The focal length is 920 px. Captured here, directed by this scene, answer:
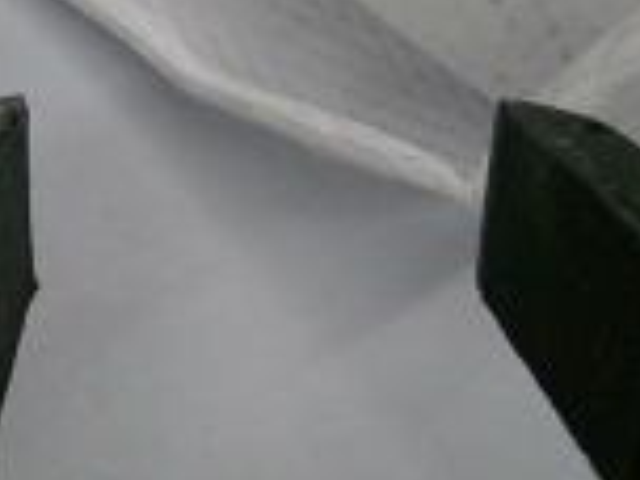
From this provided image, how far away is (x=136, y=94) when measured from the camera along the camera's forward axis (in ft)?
0.560

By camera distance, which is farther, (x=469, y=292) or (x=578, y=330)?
(x=469, y=292)

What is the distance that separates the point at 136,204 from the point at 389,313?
0.052m

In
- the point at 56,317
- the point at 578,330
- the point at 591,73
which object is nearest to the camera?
the point at 578,330

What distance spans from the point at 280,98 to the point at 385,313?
0.046 m

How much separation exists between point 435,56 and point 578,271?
116mm

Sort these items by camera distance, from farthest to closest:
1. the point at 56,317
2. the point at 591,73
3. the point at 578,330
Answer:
the point at 591,73, the point at 56,317, the point at 578,330

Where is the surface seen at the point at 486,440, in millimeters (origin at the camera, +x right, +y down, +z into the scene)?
(29, 36, 177)

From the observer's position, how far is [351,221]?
0.594 ft

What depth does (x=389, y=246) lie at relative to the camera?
18.3cm

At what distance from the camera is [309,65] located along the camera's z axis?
190 millimetres

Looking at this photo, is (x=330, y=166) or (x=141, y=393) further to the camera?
(x=330, y=166)

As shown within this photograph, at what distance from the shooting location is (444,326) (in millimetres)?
182

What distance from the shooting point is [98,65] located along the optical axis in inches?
6.67

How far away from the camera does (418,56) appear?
20.1cm

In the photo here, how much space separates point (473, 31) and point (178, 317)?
87 millimetres

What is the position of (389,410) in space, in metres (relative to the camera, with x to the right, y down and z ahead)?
(0.011, 0.030, 0.171)

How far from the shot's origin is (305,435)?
16.2 centimetres

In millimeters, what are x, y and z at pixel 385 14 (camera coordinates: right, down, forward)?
(13, -48, 195)

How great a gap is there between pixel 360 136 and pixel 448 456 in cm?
6.0

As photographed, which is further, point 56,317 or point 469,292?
point 469,292

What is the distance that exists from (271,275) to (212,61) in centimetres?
4.5

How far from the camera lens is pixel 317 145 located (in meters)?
0.177
